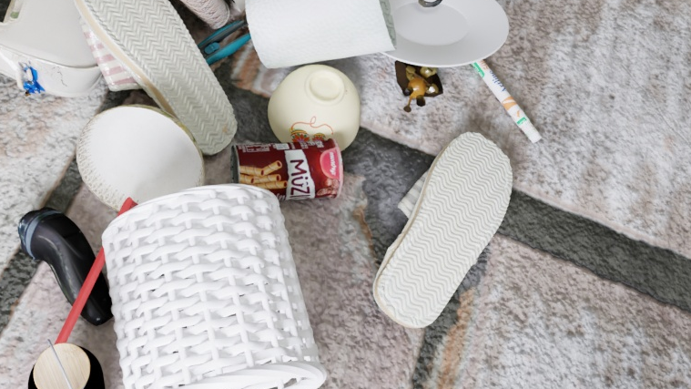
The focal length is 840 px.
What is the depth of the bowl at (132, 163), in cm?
93.0
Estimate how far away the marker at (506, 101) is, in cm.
111.5
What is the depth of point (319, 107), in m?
0.986
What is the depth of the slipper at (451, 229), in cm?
98.4
